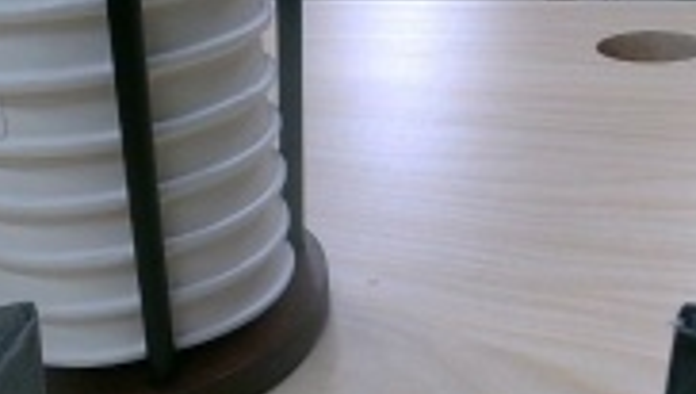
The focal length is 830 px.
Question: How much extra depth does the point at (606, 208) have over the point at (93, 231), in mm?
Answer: 98 millimeters

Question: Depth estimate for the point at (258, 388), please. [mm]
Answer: 203 millimeters

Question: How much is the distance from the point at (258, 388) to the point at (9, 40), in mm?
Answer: 98 millimeters

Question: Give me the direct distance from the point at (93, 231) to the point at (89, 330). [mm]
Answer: 26 millimeters

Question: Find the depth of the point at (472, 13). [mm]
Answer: 496 millimeters

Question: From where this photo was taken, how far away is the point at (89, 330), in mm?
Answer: 188 millimeters

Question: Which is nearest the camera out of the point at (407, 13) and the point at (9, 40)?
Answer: The point at (9, 40)

